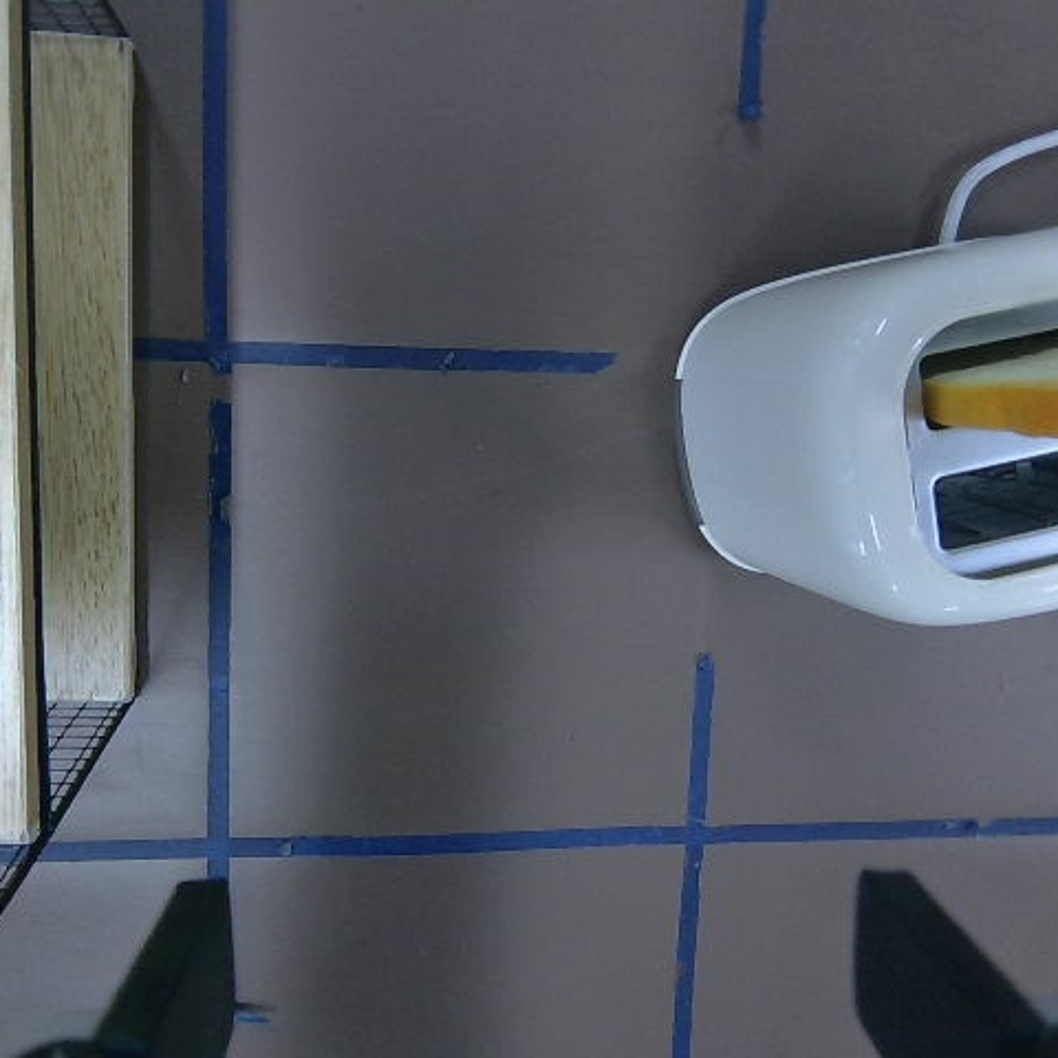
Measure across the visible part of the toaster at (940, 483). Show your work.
Real size ≈ 12.8 cm
Opposite edges: (904, 255), (962, 623)
Size in pixels = √((962 − 904)² + (623 − 255)²) = 373 px
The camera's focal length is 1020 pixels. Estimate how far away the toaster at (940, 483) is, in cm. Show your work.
Depth = focal length × real size / size in pixels = 1020 × 12.8 / 373 = 35.0 cm
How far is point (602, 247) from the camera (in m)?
0.47
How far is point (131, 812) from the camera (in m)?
0.48
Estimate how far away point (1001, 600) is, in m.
0.35
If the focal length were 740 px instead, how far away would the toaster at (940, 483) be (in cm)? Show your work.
Depth = focal length × real size / size in pixels = 740 × 12.8 / 373 = 25.4 cm
